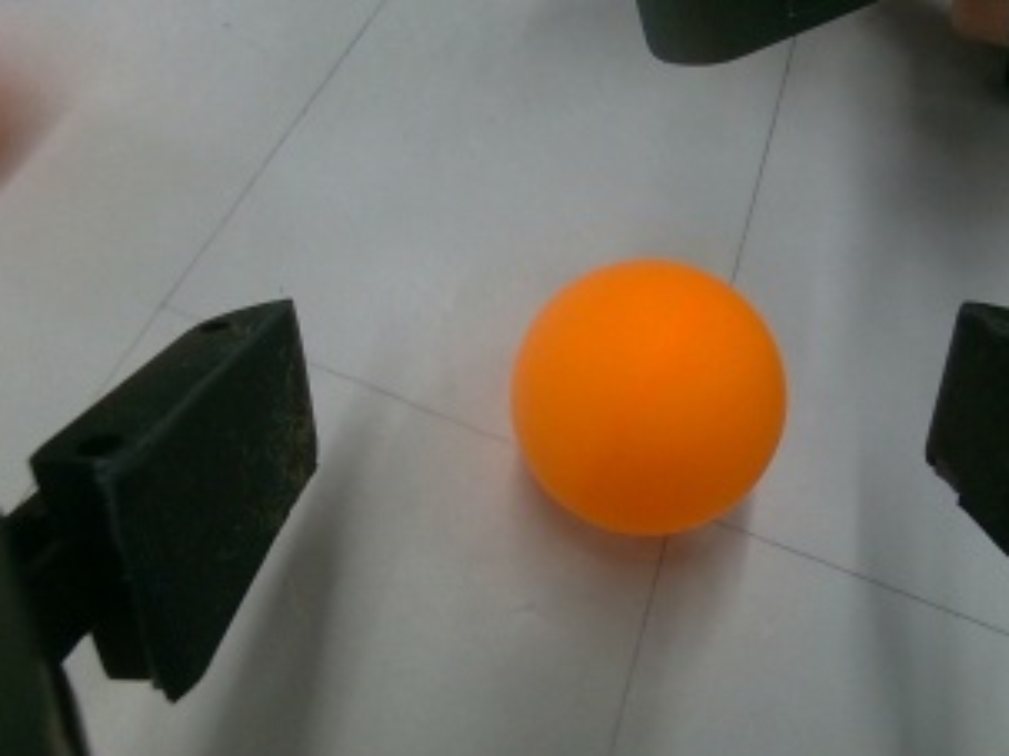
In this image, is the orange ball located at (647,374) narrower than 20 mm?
nope
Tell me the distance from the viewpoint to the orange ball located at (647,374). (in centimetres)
about 9.1 cm
